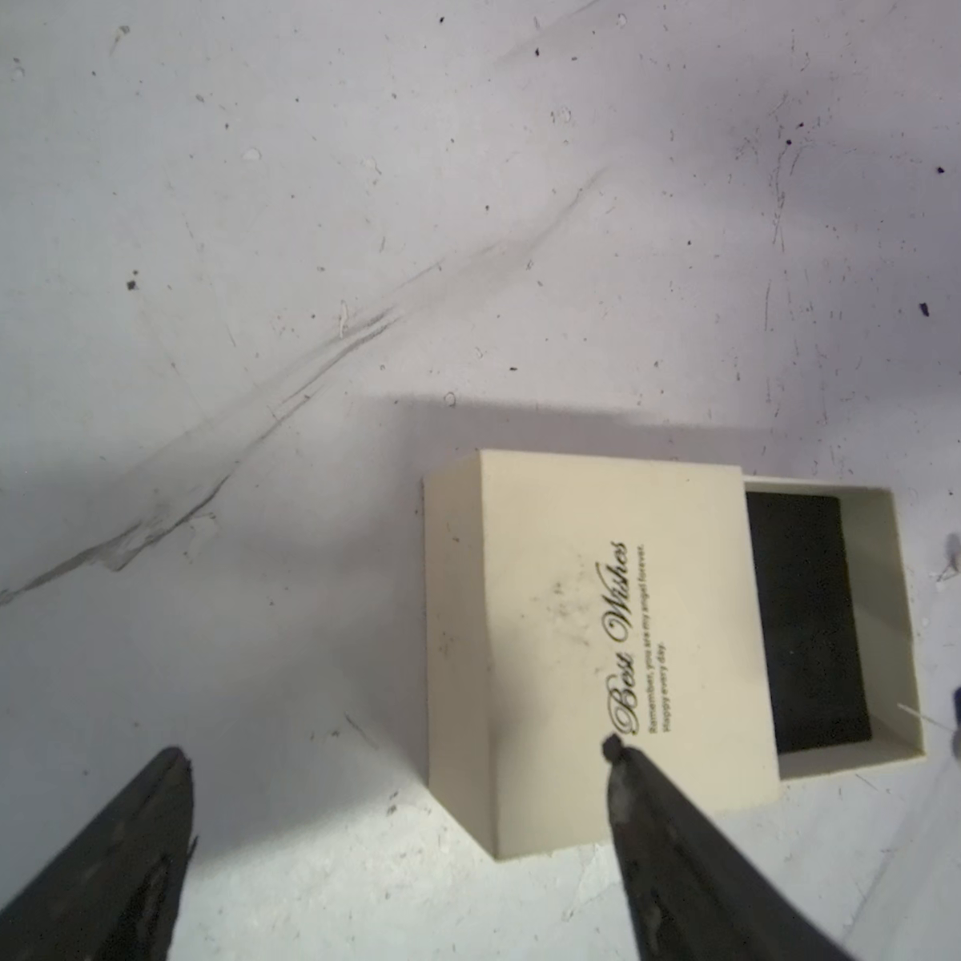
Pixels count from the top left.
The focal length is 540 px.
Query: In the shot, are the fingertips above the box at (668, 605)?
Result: No.
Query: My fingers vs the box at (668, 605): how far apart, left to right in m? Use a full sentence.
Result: Lining my fingers up with the box at (668, 605) takes a sideways move of 0.063 meters right.
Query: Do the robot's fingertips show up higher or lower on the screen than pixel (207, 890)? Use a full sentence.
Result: In the picture, the robot's fingertips appear higher than pixel (207, 890).
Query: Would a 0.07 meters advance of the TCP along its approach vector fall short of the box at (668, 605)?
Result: No
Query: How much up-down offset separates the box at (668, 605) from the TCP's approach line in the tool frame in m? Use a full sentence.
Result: Looking through the wrist camera, the vertical separation between the gripper's forward line and the box at (668, 605) is 0.002 meters up.
